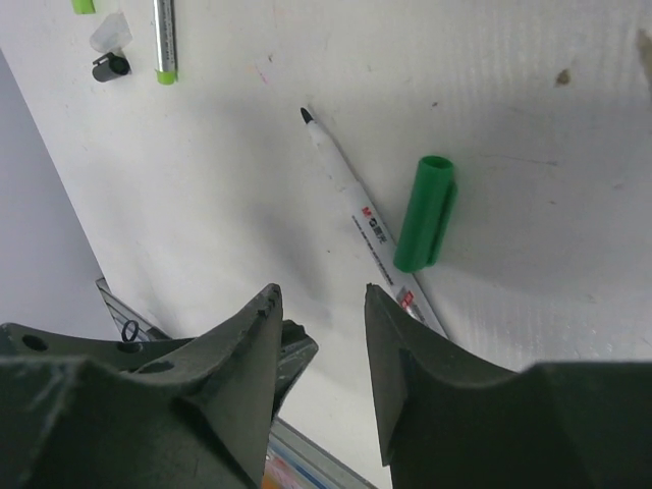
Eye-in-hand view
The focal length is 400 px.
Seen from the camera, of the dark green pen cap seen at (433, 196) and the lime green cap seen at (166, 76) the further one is the lime green cap.
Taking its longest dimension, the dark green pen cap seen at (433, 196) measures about 1.6 inches.
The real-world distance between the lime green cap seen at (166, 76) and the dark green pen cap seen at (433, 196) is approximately 6.6 inches.
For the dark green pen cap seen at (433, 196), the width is 0.5 inches.
